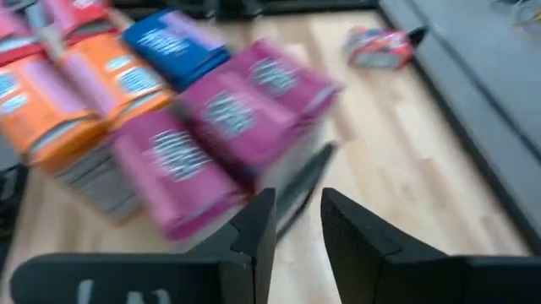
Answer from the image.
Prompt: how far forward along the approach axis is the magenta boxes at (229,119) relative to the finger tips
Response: 6.1 centimeters.

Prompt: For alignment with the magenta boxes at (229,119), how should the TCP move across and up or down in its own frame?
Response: Left 3.7 centimeters, up 1.9 centimeters.

